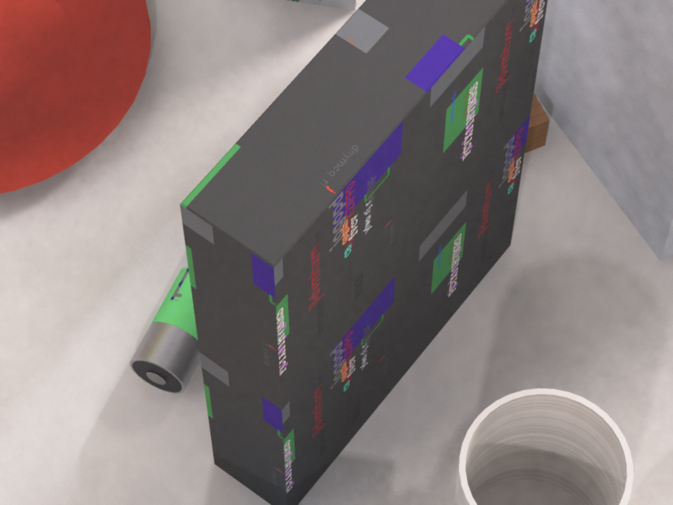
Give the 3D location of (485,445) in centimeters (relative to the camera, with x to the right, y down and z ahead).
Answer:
(7.4, 9.5, 105.5)

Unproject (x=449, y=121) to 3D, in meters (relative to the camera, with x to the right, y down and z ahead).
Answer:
(0.051, -0.059, 0.959)

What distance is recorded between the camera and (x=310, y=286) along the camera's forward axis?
92.3 cm

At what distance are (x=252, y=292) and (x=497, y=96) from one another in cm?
17.3

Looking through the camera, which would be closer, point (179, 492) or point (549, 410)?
point (549, 410)

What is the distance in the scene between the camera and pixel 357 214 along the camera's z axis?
0.92 metres

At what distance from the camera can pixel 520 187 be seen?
1210 millimetres

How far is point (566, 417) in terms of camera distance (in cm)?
104.3

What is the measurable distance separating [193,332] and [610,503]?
0.784 feet

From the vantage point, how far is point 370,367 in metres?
1.08

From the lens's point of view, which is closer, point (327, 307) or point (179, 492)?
point (327, 307)

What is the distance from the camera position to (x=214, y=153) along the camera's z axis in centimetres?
122.0

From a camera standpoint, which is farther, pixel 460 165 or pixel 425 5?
pixel 460 165

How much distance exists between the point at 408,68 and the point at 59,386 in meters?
0.34

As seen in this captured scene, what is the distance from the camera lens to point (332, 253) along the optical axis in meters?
0.92

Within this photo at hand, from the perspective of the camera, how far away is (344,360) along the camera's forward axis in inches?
40.78

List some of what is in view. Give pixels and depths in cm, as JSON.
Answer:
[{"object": "battery", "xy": [170, 341], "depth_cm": 112.8}]

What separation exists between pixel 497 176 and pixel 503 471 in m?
0.15
